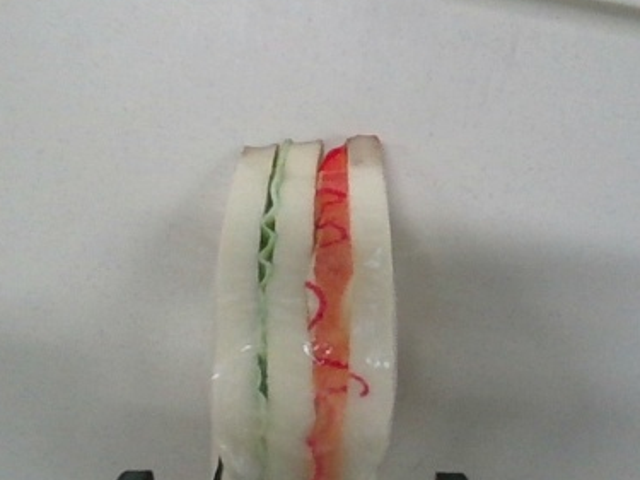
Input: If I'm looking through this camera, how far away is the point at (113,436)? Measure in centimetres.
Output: 24.8 cm
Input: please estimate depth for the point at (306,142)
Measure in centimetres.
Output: 22.3 cm
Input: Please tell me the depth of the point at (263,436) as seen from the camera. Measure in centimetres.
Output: 15.2 cm
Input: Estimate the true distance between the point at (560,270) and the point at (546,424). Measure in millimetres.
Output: 59 mm
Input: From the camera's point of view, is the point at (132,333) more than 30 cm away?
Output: no
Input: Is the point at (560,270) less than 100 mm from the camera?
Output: no
